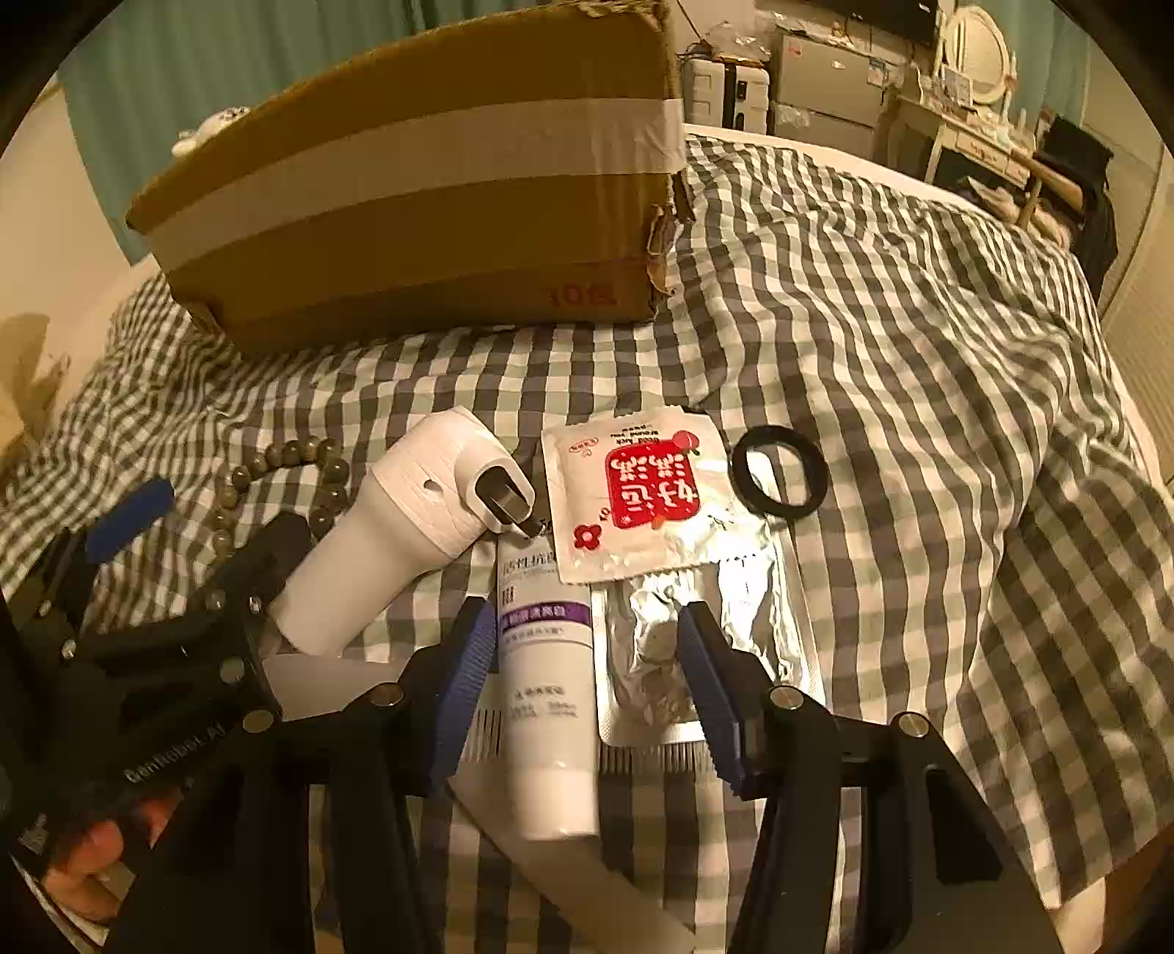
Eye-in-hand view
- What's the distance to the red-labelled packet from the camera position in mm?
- I'd estimate 149 millimeters.
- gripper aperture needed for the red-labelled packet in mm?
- roughly 62 millimeters
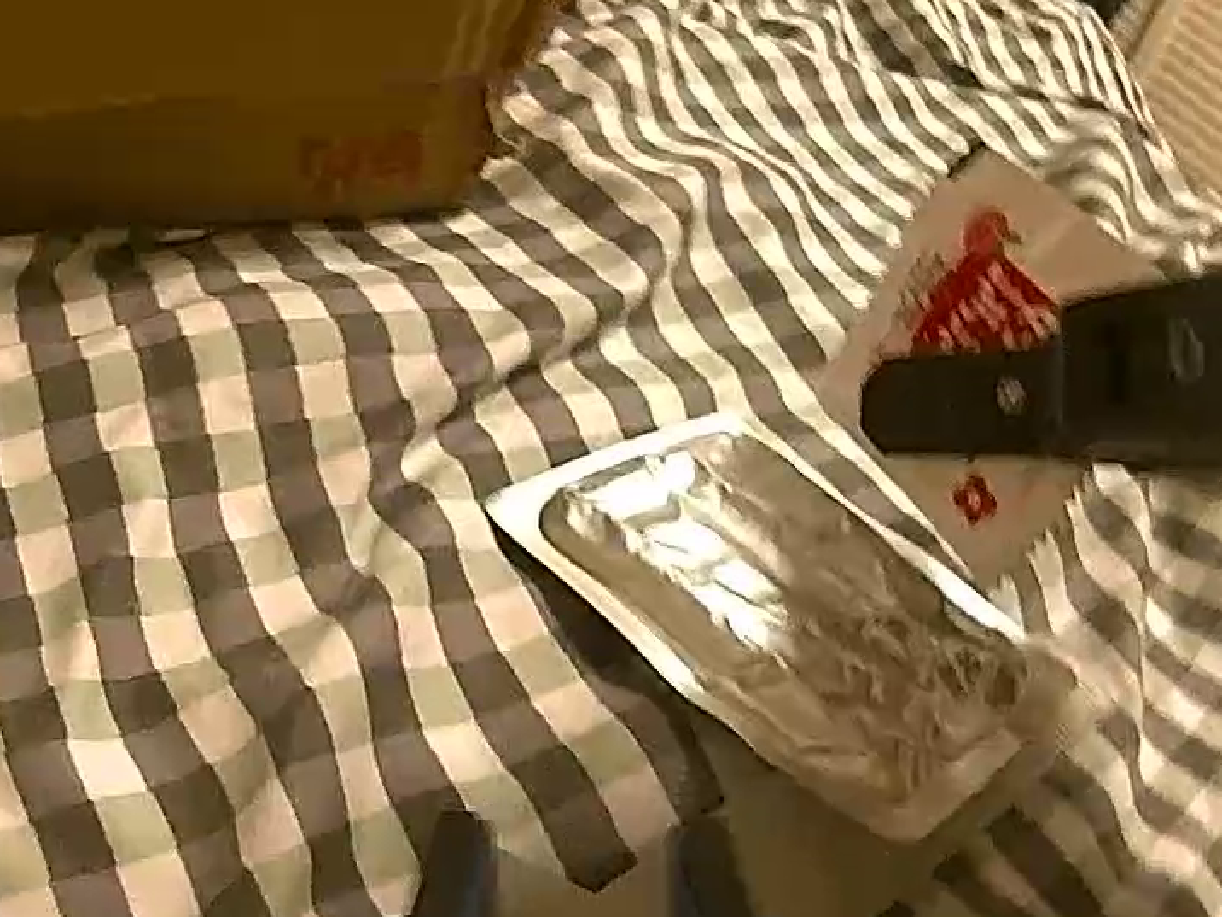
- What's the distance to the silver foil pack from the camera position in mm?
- I'd estimate 179 millimeters.
